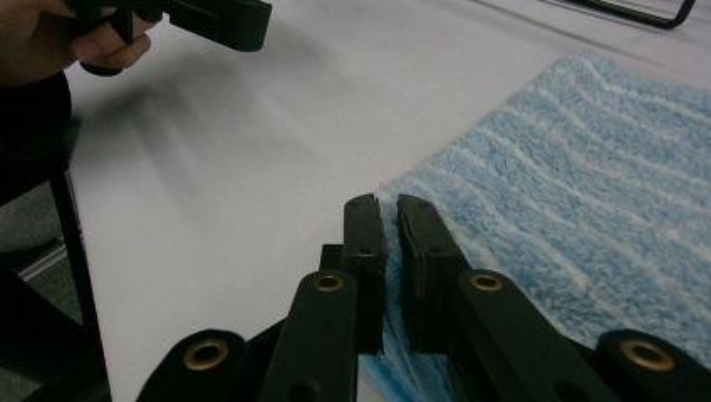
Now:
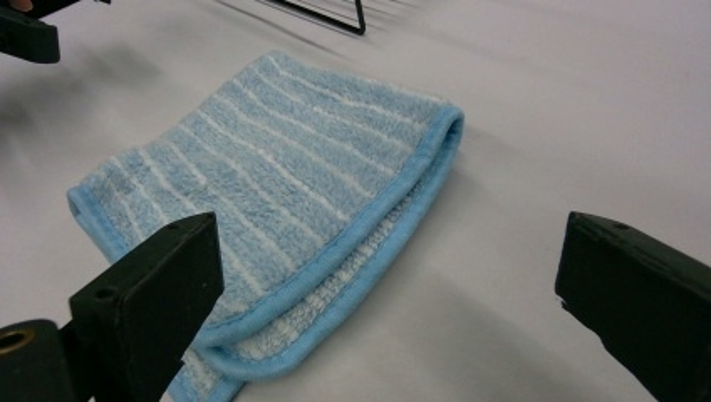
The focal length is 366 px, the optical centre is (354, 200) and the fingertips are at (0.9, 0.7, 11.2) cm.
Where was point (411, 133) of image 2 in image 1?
out of view
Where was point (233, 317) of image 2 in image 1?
out of view
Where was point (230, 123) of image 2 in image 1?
[559, 164]
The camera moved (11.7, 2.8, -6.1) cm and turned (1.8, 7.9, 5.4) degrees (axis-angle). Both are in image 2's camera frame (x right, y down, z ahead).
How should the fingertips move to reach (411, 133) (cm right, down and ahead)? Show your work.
Match in image 1: out of view, so can't triangulate
Depth by eye ≈ 15.6 cm
Right of the camera = (x − centre x) × depth / focal length = (411 − 354) × 15.6 / 366 = 2.4 cm
Down from the camera = (y − centre y) × depth / focal length = (133 − 200) × 15.6 / 366 = -2.9 cm
From the fingertips = (right, down, depth) − fingertips = (2.4, -2.9, 15.6) − (0.9, 0.7, 11.2) = (1.5, -3.6, 4.4) cm
Is that point where the fingertips would close? no
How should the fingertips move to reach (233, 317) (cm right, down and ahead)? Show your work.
Match in image 1: out of view, so can't triangulate
Depth by eye ≈ 13.0 cm
Right of the camera = (x − centre x) × depth / focal length = (233 − 354) × 13.0 / 366 = -4.3 cm
Down from the camera = (y − centre y) × depth / focal length = (317 − 200) × 13.0 / 366 = 4.2 cm
From the fingertips = (right, down, depth) − fingertips = (-4.3, 4.2, 13.0) − (0.9, 0.7, 11.2) = (-5.2, 3.5, 1.8) cm
Is that point where the fingertips would close? no
